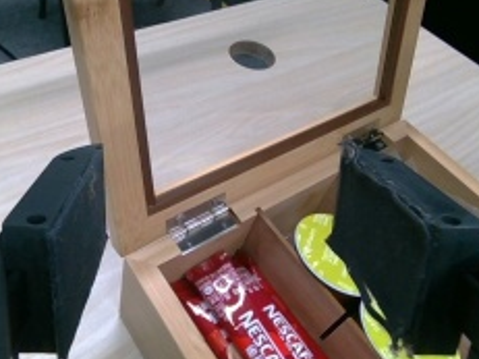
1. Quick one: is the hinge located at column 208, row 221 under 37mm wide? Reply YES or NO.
YES.
